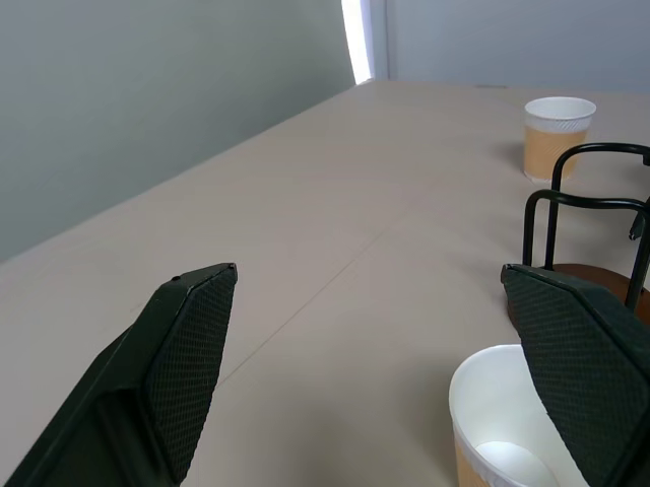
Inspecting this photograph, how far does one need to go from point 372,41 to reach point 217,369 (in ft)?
3.317

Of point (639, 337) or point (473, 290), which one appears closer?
point (639, 337)

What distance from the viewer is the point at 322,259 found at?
0.401 metres

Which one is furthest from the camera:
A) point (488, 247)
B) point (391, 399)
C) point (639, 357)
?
point (488, 247)

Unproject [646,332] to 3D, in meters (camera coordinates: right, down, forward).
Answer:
(0.053, 0.015, 0.065)

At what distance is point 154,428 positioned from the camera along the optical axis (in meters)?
0.062

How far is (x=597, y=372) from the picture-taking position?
6.7cm

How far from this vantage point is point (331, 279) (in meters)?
0.375

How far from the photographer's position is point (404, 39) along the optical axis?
927mm

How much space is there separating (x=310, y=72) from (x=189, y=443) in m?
0.933

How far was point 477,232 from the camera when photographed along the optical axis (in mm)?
388

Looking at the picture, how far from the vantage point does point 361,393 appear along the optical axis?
0.271m

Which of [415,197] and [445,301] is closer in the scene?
[445,301]

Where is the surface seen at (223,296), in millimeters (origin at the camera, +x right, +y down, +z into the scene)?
(-24, 12, 94)

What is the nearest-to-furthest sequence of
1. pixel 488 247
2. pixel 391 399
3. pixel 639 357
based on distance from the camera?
pixel 639 357 → pixel 391 399 → pixel 488 247

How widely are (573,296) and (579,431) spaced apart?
0.081 ft

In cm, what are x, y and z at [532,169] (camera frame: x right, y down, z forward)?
(23.6, -8.5, 45.0)

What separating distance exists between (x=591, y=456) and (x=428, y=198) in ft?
1.338

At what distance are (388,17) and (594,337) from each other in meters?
1.021

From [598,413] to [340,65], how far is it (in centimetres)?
99.1

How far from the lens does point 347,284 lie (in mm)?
365

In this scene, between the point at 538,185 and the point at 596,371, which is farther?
the point at 538,185

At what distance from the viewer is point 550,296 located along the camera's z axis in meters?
0.082
